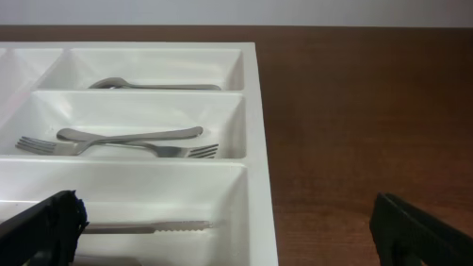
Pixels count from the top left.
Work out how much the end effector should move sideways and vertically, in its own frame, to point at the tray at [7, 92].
To center the tray at [7, 92] on the tool axis, the gripper moves 286mm to the left and 91mm down.
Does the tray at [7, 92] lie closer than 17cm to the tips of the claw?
no
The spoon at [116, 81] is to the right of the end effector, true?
no
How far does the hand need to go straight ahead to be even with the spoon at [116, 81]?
Something like 317mm.
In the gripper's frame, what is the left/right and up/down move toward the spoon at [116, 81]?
Move the gripper 149mm to the left and 86mm down.
